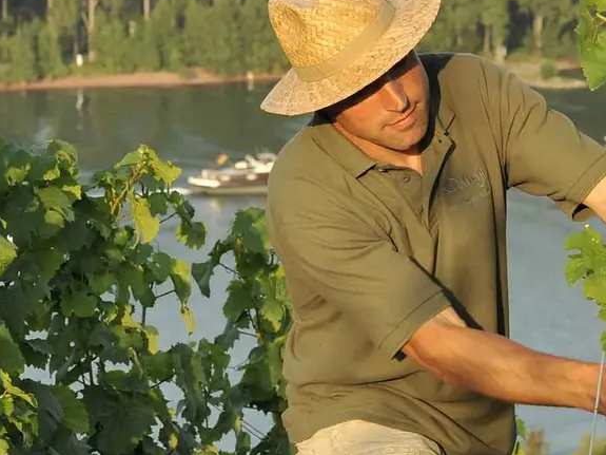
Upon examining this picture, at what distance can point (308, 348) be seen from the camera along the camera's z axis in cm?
318

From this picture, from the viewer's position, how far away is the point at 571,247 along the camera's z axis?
2658 millimetres

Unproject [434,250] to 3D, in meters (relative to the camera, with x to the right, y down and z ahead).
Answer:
(0.19, 0.03, 3.04)

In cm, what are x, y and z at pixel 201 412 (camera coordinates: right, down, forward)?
(-30, 54, 629)

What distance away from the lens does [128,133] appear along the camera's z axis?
132ft

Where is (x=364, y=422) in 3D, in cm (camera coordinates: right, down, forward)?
(9, 28, 312)

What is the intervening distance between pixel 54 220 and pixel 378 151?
2.61 meters

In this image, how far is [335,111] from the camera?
9.78 feet

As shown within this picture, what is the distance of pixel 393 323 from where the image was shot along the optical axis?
113 inches

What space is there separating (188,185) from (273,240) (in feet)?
105

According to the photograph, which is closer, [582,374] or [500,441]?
[582,374]

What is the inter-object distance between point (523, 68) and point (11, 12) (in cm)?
1187

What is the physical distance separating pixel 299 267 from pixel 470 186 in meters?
0.27

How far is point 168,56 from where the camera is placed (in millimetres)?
47537

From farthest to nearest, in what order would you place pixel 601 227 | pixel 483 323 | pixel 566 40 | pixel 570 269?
pixel 566 40 > pixel 601 227 > pixel 483 323 > pixel 570 269

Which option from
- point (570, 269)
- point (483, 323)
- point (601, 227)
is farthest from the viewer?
point (601, 227)

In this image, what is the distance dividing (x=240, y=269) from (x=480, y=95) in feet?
11.6

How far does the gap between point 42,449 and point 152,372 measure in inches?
47.0

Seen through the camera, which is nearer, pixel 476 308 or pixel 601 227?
pixel 476 308

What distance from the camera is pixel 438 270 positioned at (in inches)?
120

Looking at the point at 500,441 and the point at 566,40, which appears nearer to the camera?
the point at 500,441

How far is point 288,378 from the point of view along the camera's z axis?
3274 millimetres

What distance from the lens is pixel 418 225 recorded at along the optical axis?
3009 mm
